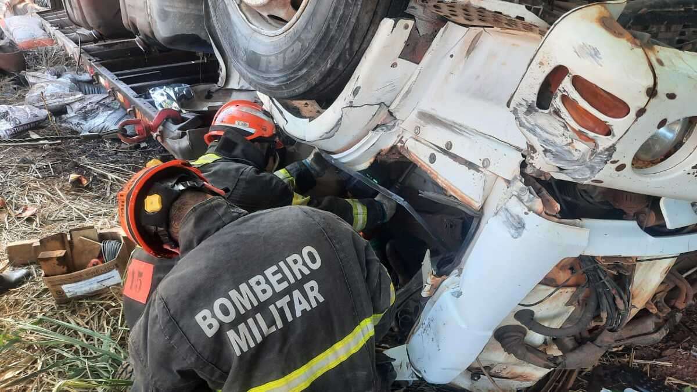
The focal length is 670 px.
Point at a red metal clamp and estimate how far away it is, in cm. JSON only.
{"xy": [147, 125], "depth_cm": 299.9}
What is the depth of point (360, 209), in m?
2.246
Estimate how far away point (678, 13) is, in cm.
124.9
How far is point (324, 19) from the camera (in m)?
1.597
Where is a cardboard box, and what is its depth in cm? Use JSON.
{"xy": [91, 274], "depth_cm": 227.3}
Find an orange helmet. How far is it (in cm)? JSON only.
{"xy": [157, 204], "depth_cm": 168.6}
